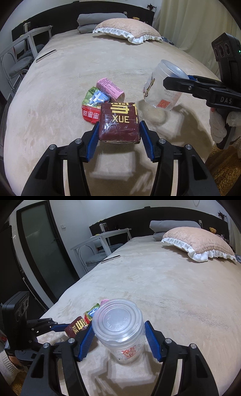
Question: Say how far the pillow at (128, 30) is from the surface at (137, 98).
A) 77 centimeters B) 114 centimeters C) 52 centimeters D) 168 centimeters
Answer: C

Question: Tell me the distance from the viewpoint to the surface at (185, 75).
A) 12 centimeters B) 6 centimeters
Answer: A

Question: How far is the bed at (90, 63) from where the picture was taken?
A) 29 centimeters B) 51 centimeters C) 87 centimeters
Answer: A

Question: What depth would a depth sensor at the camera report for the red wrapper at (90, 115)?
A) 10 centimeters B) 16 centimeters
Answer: B

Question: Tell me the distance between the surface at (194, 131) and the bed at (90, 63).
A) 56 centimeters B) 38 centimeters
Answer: B

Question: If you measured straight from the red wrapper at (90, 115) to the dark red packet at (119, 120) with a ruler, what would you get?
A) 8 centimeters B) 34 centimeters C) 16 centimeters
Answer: A

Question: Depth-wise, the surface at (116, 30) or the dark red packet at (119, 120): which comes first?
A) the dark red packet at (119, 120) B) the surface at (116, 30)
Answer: A

